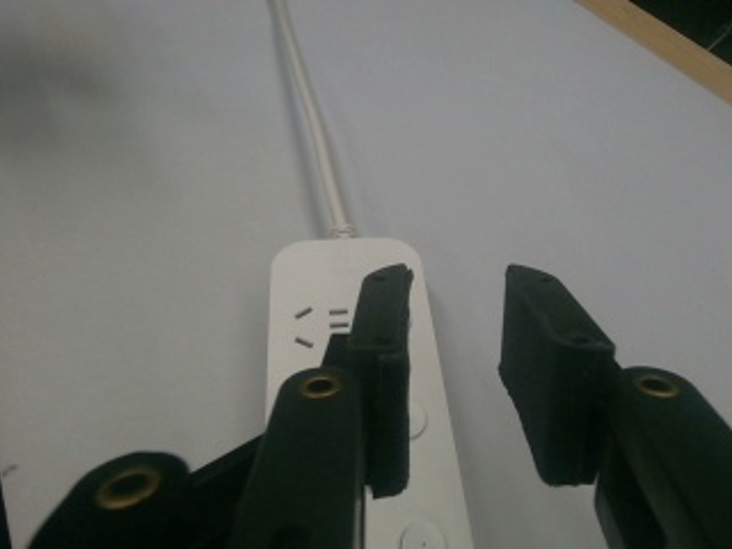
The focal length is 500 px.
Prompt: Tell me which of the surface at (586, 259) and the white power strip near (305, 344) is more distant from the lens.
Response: The surface at (586, 259).

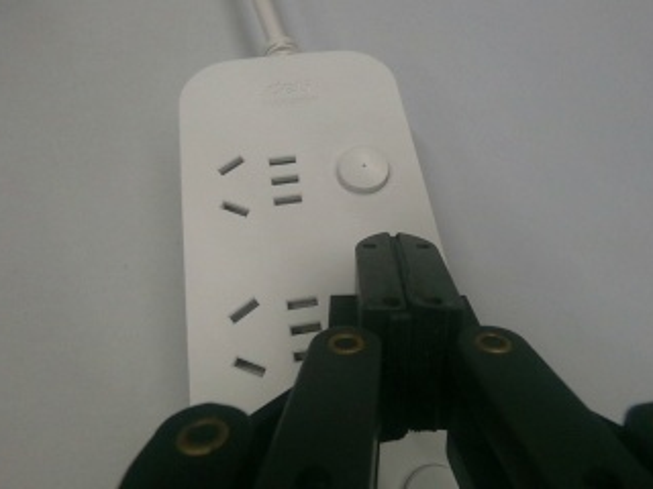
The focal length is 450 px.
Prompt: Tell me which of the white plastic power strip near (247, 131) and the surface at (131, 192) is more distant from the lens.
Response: The surface at (131, 192).

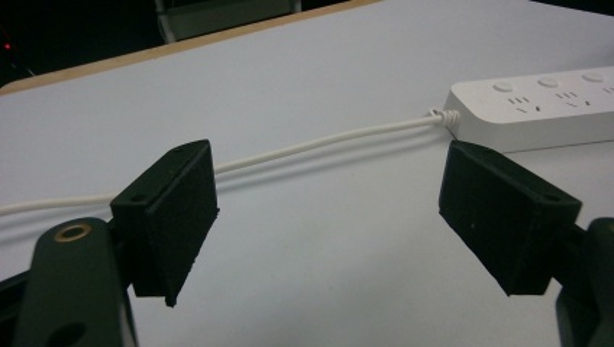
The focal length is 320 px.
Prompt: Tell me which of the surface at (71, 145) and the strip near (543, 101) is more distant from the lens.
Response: The surface at (71, 145).

